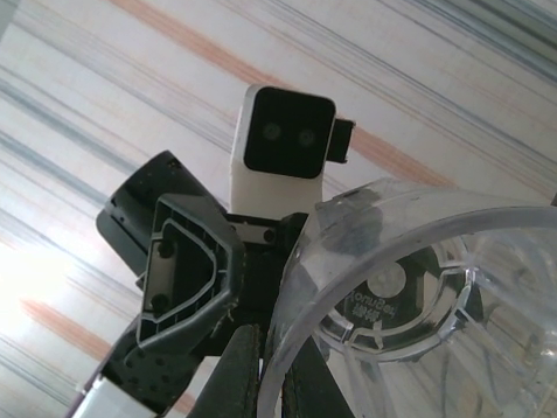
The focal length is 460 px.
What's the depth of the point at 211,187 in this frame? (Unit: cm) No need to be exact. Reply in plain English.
The distance between the lens and the point at 211,187 is 73 centimetres.
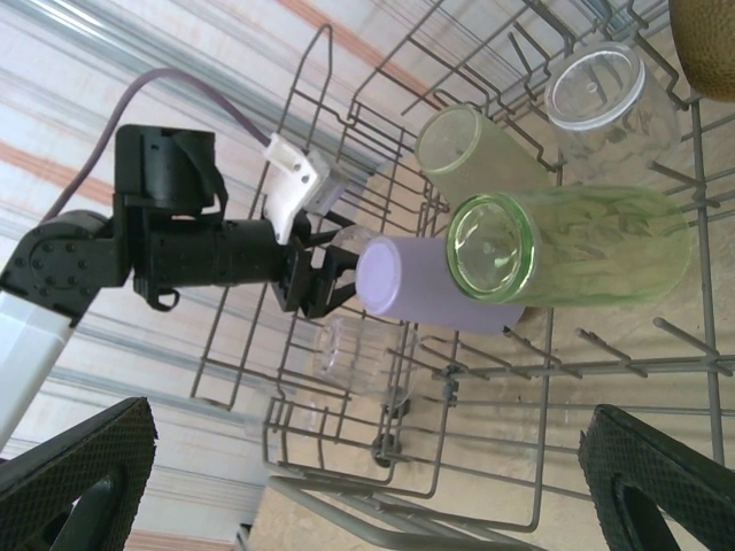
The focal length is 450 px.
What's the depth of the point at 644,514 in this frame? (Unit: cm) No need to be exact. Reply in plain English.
The distance between the lens and the point at 644,514 is 8 centimetres.
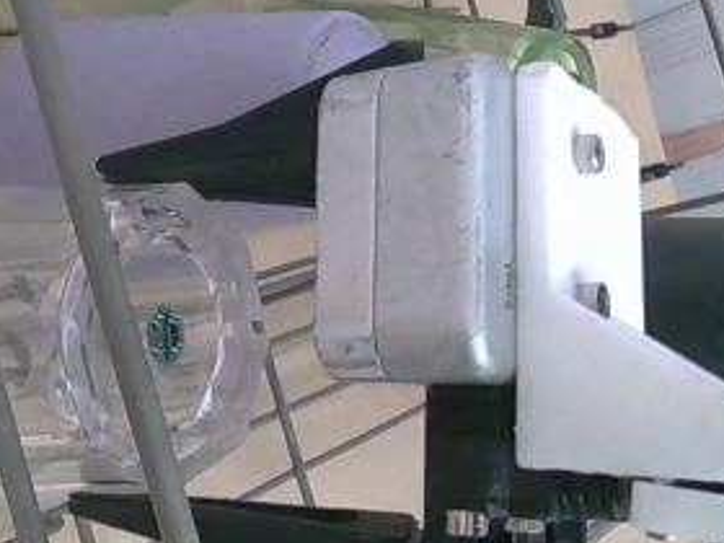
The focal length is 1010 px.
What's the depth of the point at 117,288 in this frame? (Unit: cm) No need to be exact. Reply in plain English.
The distance between the lens and the point at 117,288 is 13 centimetres.
